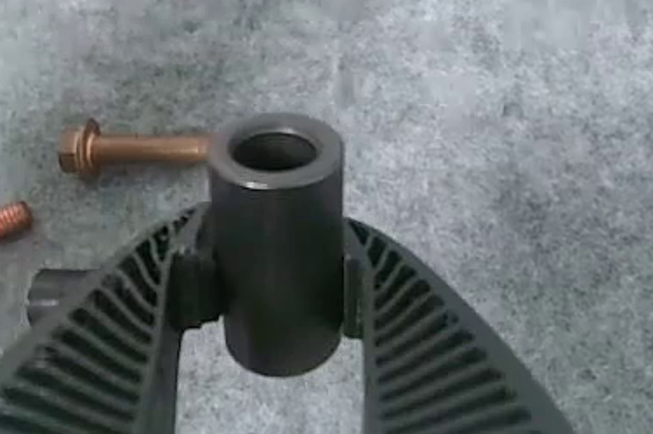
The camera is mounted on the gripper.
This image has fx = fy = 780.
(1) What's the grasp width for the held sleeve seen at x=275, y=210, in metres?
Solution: about 0.019 metres
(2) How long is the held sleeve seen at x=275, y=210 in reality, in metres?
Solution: about 0.042 metres
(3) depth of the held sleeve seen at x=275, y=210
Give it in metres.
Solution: about 0.108 metres
